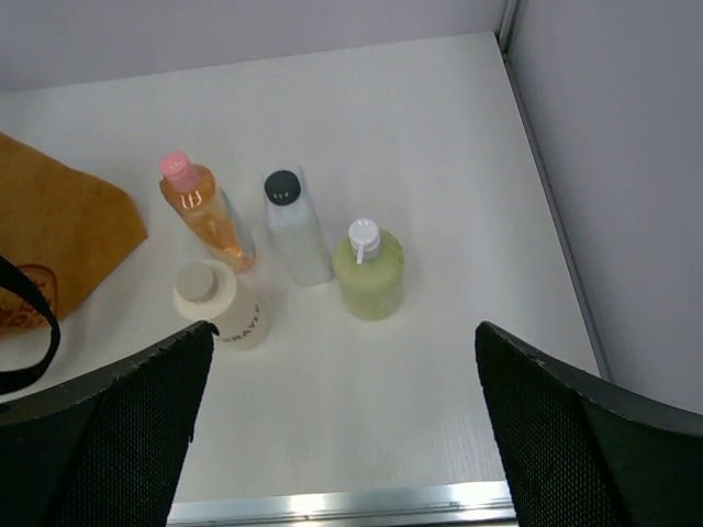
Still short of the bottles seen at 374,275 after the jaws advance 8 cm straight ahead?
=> yep
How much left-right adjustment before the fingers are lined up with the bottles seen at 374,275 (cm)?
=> 2.8 right
